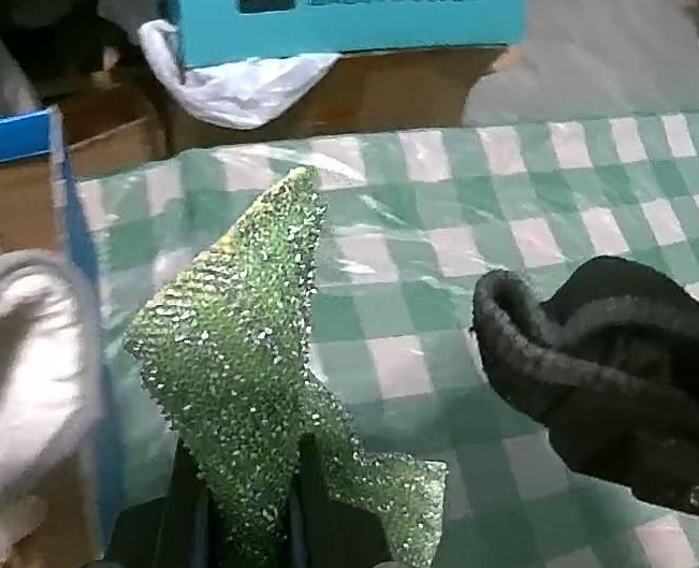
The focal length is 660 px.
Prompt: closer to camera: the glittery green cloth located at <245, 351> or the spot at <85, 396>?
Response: The glittery green cloth located at <245, 351>.

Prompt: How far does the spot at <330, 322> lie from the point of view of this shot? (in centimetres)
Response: ~35.2 centimetres.

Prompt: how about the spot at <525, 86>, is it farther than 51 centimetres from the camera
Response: Yes.

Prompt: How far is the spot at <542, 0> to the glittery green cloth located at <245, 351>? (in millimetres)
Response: ~1434 millimetres.

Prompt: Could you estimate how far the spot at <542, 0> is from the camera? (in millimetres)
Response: ~1308 millimetres.

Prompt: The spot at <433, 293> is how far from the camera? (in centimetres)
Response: ~38.1 centimetres.

